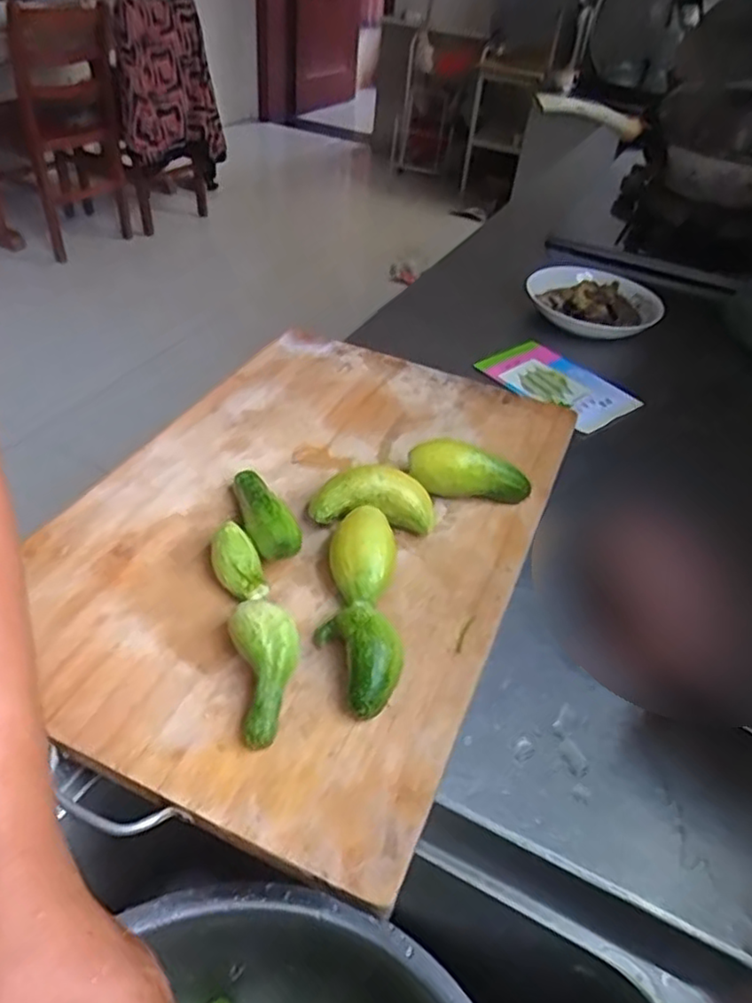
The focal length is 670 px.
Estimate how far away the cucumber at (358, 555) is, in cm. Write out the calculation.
Edge pixels: (362, 506), (362, 604)
True size ≈ 6.8 cm
Apparent size = 604 - 506 = 98 px
Distance from the camera = focal length · true size / apparent size = 670 · 6.8 / 98 = 46.5 cm
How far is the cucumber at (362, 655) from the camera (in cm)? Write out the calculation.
Edge pixels: (340, 609), (387, 705)
True size ≈ 6.5 cm
Apparent size = √((387 - 340)² + (705 - 609)²) = 107 px
Distance from the camera = focal length · true size / apparent size = 670 · 6.5 / 107 = 40.7 cm
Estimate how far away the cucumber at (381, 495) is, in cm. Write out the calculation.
Edge pixels: (307, 504), (435, 518)
True size ≈ 9.9 cm
Apparent size = √((435 - 307)² + (518 - 504)²) = 129 px
Distance from the camera = focal length · true size / apparent size = 670 · 9.9 / 129 = 51.4 cm
